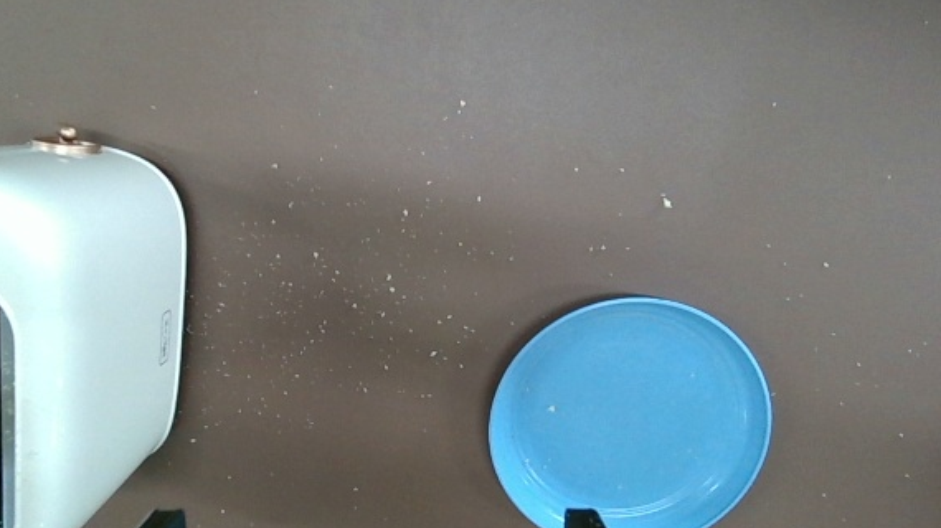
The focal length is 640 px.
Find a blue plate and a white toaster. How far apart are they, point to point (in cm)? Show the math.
Blue plate: at (631, 413), depth ≈ 46.7 cm
White toaster: at (37, 253), depth ≈ 29.3 cm
Offset in the image plane ≈ 35.0 cm
Depth offset = 46.7 - 29.3 = 17.4 cm
Straight-line distance = √(offset in the image plane² + depth offset²) = √(35.0² + 17.4²) = 39.1 cm
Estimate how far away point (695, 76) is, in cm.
41.5
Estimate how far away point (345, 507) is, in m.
0.501
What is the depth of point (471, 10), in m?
0.410
